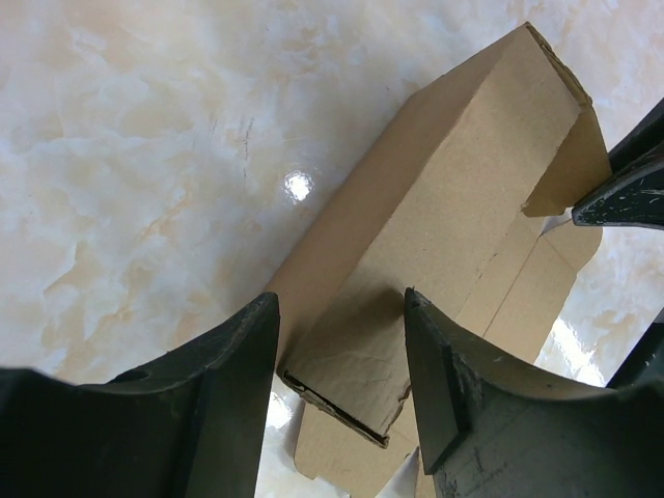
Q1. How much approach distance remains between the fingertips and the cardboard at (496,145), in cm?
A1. Looking down the gripper's axis, the fingertips are behind the cardboard at (496,145) by 6.1 centimeters.

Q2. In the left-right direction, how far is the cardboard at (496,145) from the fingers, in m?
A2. The left/right gap between the gripper fingers and the cardboard at (496,145) measures 0.065 meters right.

